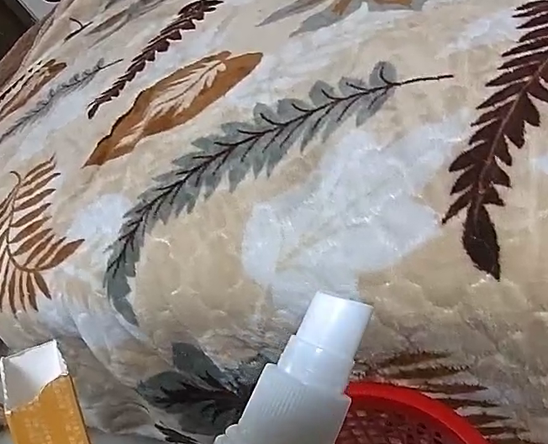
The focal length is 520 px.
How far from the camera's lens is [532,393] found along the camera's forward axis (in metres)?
0.224

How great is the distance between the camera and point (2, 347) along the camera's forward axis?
415 millimetres

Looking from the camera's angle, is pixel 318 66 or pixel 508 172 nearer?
pixel 508 172

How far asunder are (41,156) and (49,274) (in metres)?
0.168

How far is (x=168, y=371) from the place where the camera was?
1.113ft

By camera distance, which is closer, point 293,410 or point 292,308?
point 293,410

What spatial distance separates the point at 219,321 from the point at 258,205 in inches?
2.67

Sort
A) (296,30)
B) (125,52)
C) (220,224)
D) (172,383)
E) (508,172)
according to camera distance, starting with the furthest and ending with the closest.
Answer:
(125,52) > (296,30) > (172,383) > (220,224) > (508,172)

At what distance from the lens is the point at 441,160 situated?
239mm

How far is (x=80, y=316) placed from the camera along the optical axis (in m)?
0.333

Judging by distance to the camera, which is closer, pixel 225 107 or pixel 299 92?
pixel 299 92

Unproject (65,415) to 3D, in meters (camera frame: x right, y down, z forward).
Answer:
(-0.062, 0.055, 0.136)

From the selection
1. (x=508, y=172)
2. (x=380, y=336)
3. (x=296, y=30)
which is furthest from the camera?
(x=296, y=30)

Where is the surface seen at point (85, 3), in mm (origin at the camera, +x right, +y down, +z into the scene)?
(-328, -418, 845)

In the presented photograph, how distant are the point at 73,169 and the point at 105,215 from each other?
92 mm

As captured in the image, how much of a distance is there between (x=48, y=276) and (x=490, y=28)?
34.7cm

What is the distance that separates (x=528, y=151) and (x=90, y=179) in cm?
30.1

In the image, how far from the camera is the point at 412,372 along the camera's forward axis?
254mm

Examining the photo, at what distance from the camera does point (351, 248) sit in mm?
241

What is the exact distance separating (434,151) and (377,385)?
13.5cm

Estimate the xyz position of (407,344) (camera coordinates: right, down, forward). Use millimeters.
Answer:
(64, 57, 238)

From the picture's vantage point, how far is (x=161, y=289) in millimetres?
296

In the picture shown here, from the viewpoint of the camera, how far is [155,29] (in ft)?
1.877
